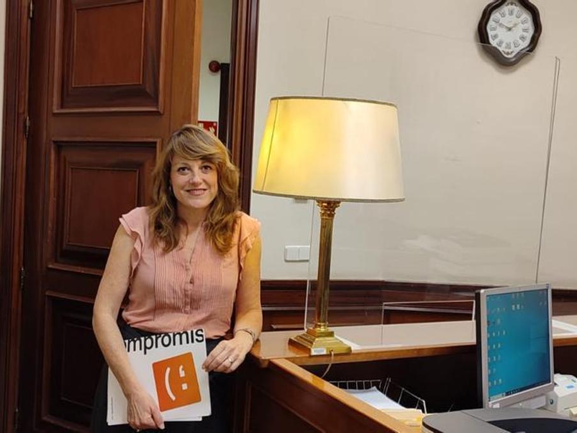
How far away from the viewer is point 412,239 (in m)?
3.09

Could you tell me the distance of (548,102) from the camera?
353cm

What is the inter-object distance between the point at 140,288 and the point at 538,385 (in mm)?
1084

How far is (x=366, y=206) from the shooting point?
2883 mm

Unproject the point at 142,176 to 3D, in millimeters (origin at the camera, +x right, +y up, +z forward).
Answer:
(-551, 153, 2632)

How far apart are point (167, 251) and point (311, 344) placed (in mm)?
452

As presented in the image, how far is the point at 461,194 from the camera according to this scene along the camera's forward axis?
3.24m

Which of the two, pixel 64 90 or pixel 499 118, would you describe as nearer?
pixel 64 90

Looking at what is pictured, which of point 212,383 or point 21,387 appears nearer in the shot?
point 212,383

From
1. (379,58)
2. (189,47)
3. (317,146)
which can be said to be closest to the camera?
(317,146)

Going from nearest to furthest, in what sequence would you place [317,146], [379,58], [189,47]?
[317,146] < [189,47] < [379,58]

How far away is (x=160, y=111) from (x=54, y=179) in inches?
22.9

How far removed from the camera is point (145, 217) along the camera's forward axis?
1862mm

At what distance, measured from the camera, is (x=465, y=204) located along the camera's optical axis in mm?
3245

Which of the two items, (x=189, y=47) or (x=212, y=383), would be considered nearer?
(x=212, y=383)

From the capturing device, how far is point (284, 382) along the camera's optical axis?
1740 millimetres

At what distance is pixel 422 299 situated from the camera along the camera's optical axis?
10.4ft

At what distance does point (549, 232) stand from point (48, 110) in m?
2.52

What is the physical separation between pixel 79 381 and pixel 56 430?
23cm

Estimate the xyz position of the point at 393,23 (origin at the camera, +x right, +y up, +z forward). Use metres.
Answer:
(0.51, 0.95, 3.39)

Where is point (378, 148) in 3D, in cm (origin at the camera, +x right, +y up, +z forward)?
(23, 17, 176)

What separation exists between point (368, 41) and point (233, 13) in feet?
2.02

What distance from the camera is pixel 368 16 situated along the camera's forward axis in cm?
334
